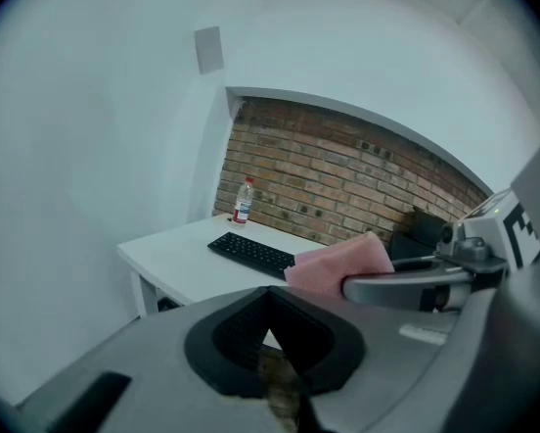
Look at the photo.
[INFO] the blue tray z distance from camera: Can't see any blue tray.
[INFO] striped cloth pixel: Not in frame.
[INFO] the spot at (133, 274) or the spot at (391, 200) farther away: The spot at (391, 200).
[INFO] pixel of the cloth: (340, 263)
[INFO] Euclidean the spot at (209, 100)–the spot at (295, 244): 796 mm.
